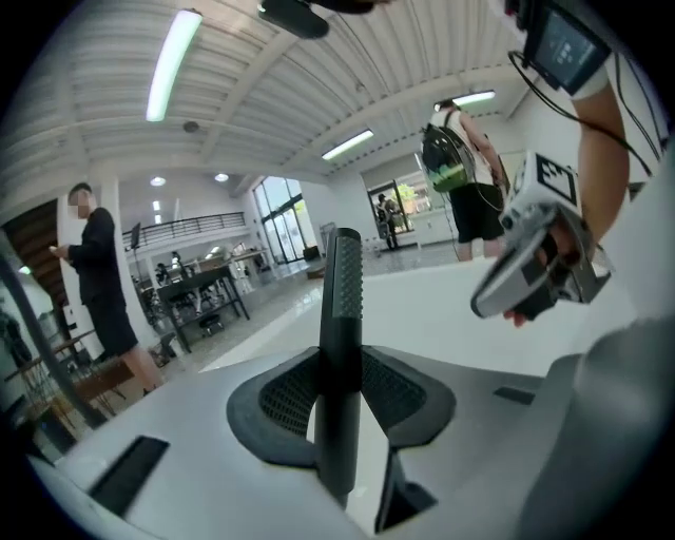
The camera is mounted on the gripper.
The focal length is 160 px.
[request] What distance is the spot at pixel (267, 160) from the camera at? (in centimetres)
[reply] 305.8 cm, roughly.
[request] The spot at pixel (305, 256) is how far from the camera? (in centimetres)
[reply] Somewhere near 536.1 cm.
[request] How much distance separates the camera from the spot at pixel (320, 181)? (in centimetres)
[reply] Depth: 475.0 cm.
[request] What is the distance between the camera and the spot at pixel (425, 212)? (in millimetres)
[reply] Its depth is about 3229 mm.
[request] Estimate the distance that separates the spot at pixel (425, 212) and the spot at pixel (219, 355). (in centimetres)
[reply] 431.3 cm or so.
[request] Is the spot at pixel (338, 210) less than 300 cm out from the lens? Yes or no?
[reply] No.
